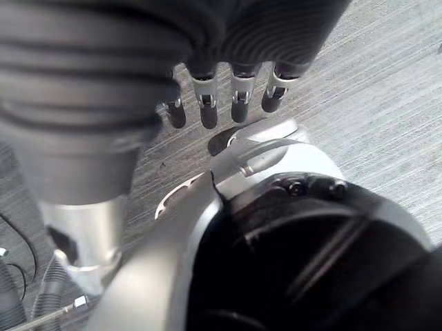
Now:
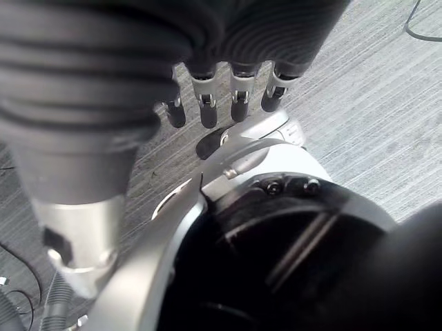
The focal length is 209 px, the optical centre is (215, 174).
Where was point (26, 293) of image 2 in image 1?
[21, 268]
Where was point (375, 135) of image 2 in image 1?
[389, 153]
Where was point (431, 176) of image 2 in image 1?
[441, 200]
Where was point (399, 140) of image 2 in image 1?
[413, 160]
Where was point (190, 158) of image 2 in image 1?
[200, 153]
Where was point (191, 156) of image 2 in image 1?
[201, 151]
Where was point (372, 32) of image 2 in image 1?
[399, 49]
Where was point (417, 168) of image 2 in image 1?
[427, 191]
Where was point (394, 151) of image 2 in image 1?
[406, 171]
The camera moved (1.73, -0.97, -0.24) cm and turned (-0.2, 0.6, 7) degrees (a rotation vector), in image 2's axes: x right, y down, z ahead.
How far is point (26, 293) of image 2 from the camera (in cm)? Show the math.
In image 1: (21, 268)
Lens distortion: small
With the camera's turn undone = (21, 268) rotated by (0.2, -0.6, -7) degrees = (30, 291)
Parallax in x = 30 - 26 = 4 px, too small to triangulate
Depth by eye: about 71.4 cm
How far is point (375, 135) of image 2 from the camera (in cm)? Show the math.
In image 1: (389, 153)
Lens distortion: small
With the camera's turn undone = (389, 153) rotated by (0.2, -0.6, -7) degrees = (382, 132)
Parallax in x = 382 - 375 = 7 px, too small to triangulate
Depth by eye: about 57.4 cm
